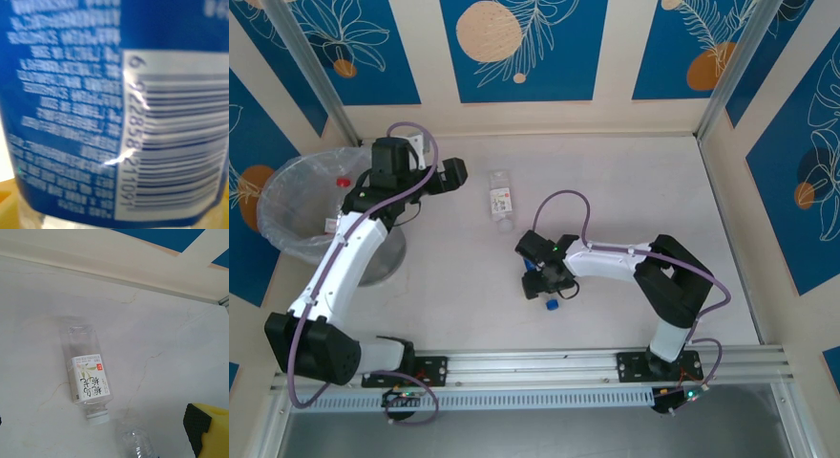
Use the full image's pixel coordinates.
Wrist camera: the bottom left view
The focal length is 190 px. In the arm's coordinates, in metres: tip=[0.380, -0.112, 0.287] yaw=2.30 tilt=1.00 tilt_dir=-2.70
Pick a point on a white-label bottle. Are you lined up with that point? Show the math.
White-label bottle: at (87, 382)
Spot straight below the gripper: (27, 433)
Gap right in the image ~ 0.089 m
Gap up in the image ~ 0.083 m
Image right, in the arm's axes = (cos(yaw), sin(yaw)) = (cos(2.30), sin(2.30)) = (-0.666, 0.746)
Image up, in the arm's axes = (-sin(yaw), cos(yaw)) = (-0.746, -0.666)
Move = gap right * image right + gap up * image up = 0.089 * (-0.666, 0.746) + 0.083 * (-0.746, -0.666) = (-0.121, 0.011) m
Target = tip + move = (0.380, -0.112) + (-0.121, 0.011) = (0.259, -0.101) m
Distance to move = sqrt((-0.121)**2 + 0.011**2) = 0.121 m
Lined up (within 0.02 m)? 0.121 >= 0.02, so no
